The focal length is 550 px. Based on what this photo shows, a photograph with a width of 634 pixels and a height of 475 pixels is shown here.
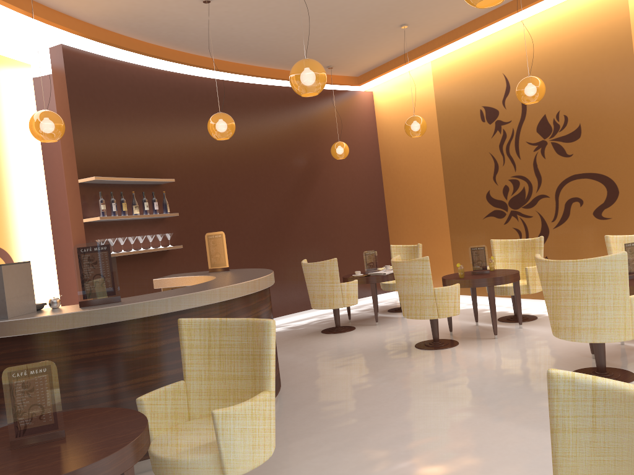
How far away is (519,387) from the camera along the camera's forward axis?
4344 mm

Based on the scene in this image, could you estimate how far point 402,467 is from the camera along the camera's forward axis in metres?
3.19

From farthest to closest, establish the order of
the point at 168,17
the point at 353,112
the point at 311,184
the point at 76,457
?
the point at 353,112, the point at 311,184, the point at 168,17, the point at 76,457

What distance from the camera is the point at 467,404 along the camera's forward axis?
4.09 metres

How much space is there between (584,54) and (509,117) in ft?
4.19

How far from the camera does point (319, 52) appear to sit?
8.11 m

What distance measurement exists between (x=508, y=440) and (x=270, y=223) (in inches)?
228

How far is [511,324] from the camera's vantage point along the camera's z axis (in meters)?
6.67

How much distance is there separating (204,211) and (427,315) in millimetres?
3636

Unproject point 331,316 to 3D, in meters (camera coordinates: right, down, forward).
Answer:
(0.23, 1.26, 8.77)

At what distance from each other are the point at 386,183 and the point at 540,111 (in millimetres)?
3338

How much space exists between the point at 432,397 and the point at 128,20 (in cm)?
513

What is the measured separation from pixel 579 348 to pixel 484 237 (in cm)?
317

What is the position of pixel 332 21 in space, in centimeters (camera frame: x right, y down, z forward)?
(19, -273, 692)

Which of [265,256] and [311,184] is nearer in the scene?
[265,256]

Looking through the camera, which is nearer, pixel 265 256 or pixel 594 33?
pixel 594 33

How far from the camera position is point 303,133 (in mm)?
9185

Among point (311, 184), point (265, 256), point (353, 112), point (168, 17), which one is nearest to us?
point (168, 17)

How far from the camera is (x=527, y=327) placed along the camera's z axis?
21.0 feet

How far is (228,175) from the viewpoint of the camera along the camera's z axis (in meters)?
8.17

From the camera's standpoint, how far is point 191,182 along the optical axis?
302 inches

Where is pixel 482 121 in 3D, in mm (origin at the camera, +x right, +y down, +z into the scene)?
(2428, -1702, 8049)

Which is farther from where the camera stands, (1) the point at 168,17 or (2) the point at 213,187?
(2) the point at 213,187
